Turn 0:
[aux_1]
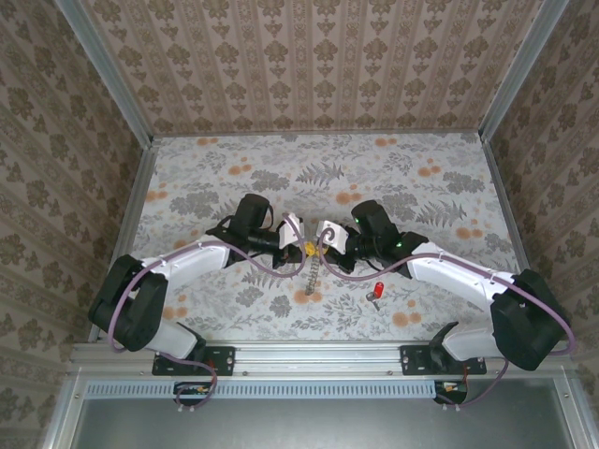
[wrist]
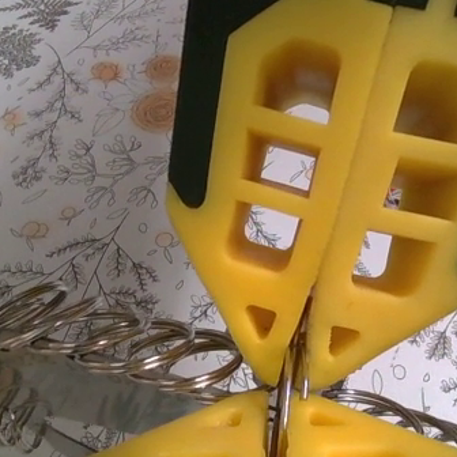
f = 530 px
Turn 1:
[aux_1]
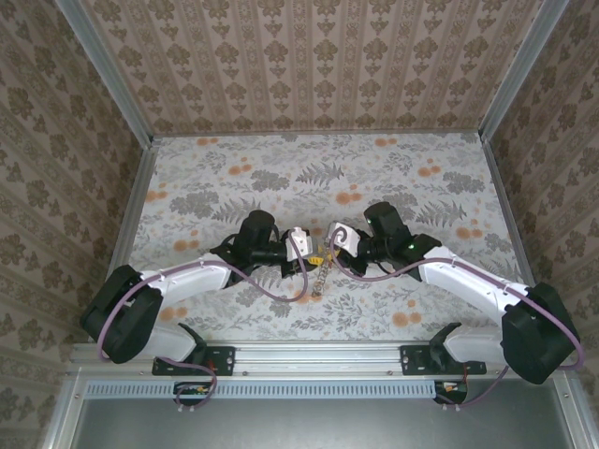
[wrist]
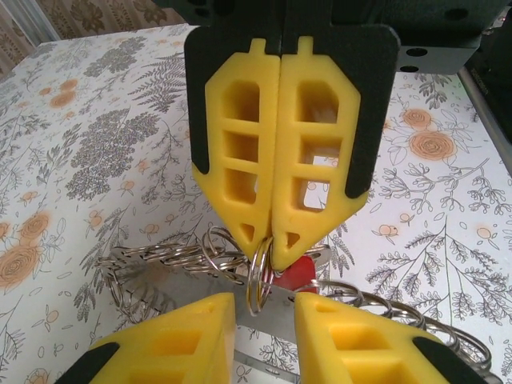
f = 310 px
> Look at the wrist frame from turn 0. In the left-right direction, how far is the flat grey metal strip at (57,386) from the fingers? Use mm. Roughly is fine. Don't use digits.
left by eighty-seven millimetres
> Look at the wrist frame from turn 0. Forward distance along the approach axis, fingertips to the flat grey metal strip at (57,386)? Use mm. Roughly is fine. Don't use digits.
ninety-five millimetres
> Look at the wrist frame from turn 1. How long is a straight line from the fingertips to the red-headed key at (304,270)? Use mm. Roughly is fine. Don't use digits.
twenty-seven millimetres
